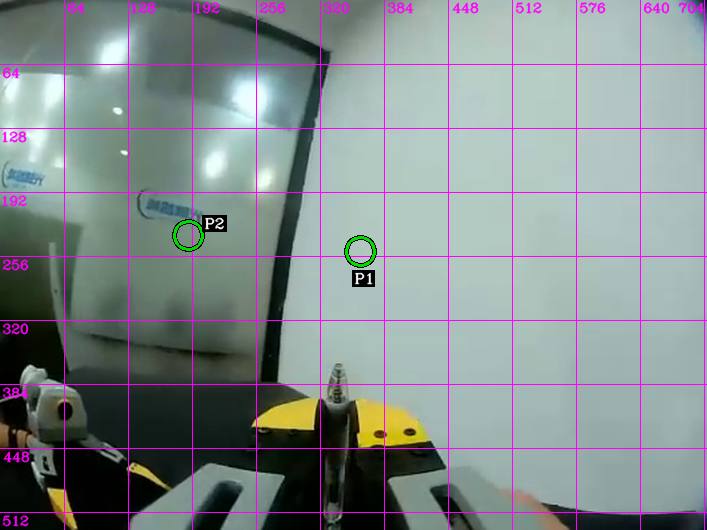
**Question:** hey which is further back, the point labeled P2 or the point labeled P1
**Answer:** point labeled P2

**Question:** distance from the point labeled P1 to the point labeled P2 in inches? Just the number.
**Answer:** 23

